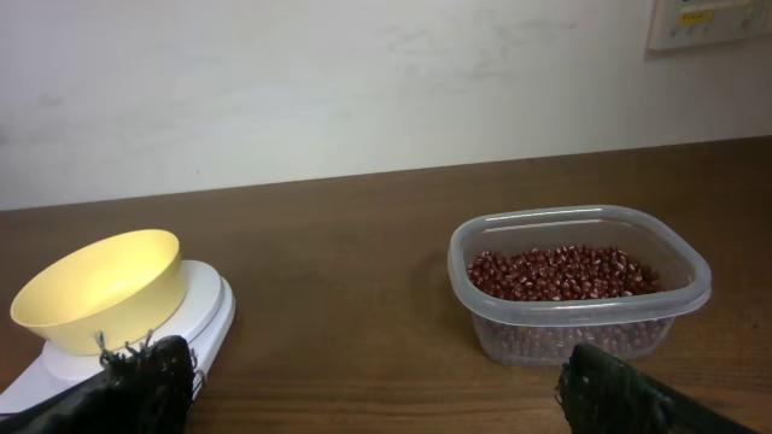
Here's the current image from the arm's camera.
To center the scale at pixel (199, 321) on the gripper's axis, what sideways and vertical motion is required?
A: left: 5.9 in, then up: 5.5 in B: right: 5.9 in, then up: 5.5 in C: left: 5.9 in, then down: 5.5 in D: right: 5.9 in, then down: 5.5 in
C: left: 5.9 in, then down: 5.5 in
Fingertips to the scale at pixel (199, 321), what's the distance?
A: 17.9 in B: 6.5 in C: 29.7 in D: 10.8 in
D: 10.8 in
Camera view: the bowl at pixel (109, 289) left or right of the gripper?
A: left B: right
A: left
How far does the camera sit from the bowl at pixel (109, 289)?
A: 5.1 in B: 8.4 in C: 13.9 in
C: 13.9 in
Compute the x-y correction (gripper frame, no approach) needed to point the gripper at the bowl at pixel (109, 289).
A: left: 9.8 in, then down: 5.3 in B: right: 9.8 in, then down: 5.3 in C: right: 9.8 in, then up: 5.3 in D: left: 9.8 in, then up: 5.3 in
A: left: 9.8 in, then down: 5.3 in
